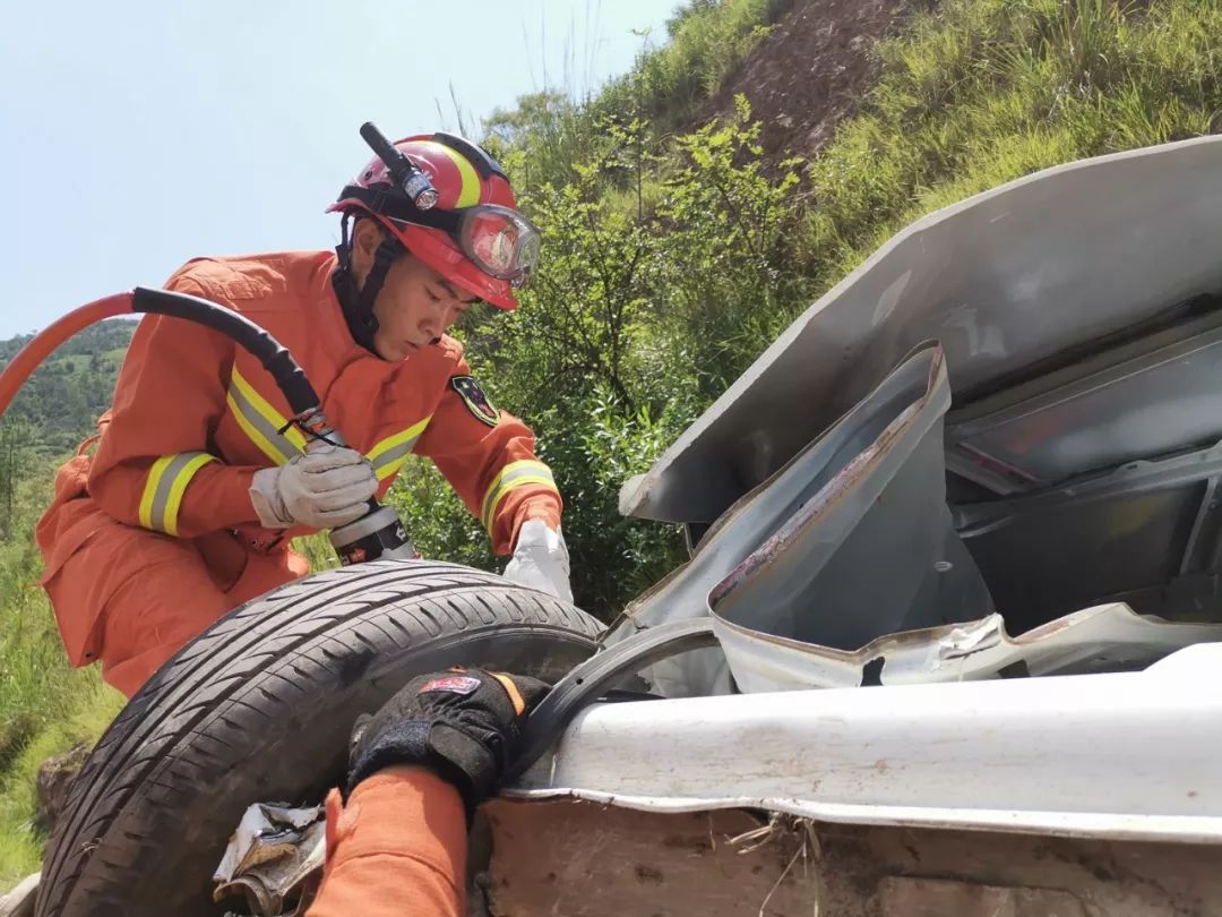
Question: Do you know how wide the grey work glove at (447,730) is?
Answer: Around 0.12 m across.

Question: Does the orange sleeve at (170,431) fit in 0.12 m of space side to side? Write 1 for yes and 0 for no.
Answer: 0

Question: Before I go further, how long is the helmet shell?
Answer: It's 0.28 m long.

